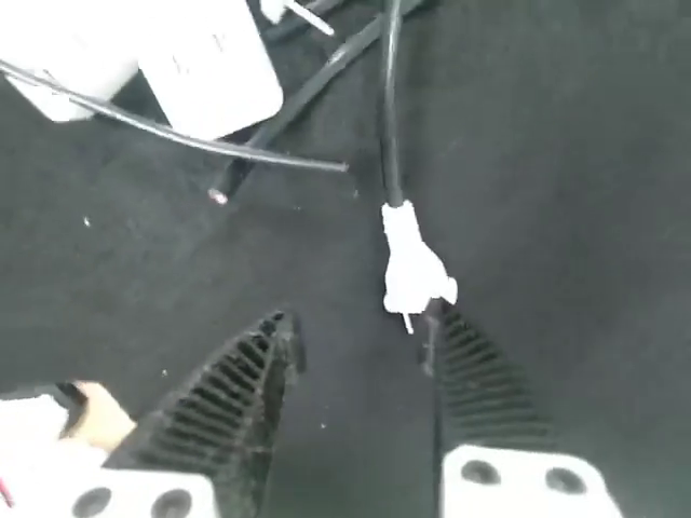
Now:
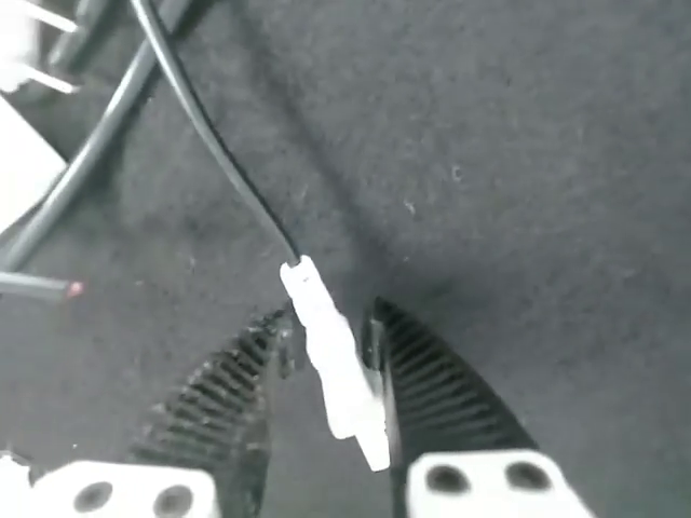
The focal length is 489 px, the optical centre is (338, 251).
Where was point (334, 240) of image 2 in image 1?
[455, 195]
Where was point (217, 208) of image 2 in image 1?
[380, 155]
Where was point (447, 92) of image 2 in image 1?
[557, 101]
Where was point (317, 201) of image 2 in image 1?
[454, 162]
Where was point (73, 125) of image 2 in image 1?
[297, 66]
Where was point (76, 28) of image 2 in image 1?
out of view
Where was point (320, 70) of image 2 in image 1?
[485, 68]
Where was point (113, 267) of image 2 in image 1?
[277, 190]
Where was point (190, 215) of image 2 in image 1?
[357, 156]
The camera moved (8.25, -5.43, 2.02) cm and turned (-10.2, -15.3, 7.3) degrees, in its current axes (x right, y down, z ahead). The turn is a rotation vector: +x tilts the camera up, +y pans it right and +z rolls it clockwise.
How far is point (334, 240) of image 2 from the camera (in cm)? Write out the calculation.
Match in image 1: (455, 195)
Lens distortion: small
Corrected for the turn = (455, 195) rotated by (10.2, 15.3, -7.3) degrees = (599, 66)
Shift in x = 599 - 334 = 265 px
Pixels from centre = 599 - 338 = 261 px
Depth = (focal length * move right - pixels from centre * move ahead) / shift = (489 * 8.25 - 261 * 2.02) / 265 = (4034.25 - 527.22) / 265 = 3507.03 / 265 = 13.2 cm
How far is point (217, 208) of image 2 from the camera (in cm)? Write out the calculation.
Match in image 1: (380, 155)
Lens distortion: small
Corrected for the turn = (380, 155) rotated by (10.2, 15.3, -7.3) degrees = (504, 37)
Shift in x = 504 - 217 = 287 px
Pixels from centre = 504 - 338 = 166 px
Depth = (focal length * move right - pixels from centre * move ahead) / shift = (489 * 8.25 - 166 * 2.02) / 287 = (4034.25 - 335.32) / 287 = 3698.93 / 287 = 12.9 cm
